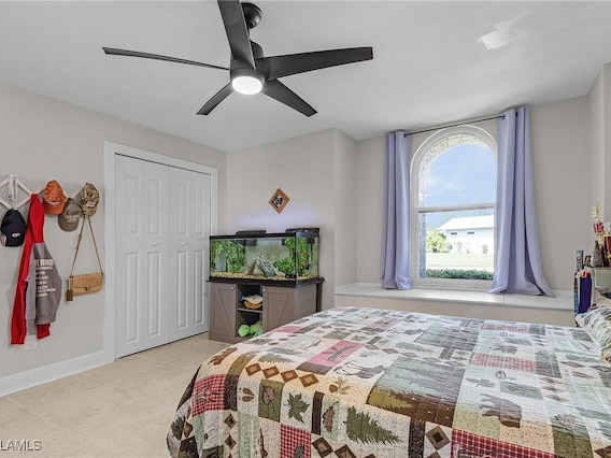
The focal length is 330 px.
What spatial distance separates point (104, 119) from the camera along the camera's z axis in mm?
3306

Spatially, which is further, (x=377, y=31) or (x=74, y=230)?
(x=74, y=230)

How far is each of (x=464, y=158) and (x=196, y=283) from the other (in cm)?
353

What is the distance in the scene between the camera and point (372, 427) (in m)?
1.04

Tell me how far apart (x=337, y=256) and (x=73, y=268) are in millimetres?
2551

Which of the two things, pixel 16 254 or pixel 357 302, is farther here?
pixel 357 302

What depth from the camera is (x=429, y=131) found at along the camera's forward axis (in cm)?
379

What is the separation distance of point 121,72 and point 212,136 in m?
1.50

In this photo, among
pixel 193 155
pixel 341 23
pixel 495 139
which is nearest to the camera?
pixel 341 23

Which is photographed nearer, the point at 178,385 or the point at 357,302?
the point at 178,385

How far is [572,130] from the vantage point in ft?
10.1

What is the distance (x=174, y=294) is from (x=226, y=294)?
25.2 inches

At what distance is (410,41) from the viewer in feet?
7.03

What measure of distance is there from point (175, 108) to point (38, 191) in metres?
1.36

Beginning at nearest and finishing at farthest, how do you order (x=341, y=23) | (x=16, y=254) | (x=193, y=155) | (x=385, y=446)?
(x=385, y=446), (x=341, y=23), (x=16, y=254), (x=193, y=155)

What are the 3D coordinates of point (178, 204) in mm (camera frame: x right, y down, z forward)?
(-1519, -288, 3996)

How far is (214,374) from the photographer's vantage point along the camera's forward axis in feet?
4.58

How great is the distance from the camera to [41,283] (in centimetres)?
273

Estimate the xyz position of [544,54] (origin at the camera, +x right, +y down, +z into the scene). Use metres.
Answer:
(1.66, -1.21, 2.28)

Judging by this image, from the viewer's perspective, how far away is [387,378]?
1184 millimetres

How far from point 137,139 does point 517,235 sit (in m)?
4.00

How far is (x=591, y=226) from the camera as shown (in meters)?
2.93

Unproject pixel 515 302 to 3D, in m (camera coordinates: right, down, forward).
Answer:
(1.81, 0.63, 2.83)
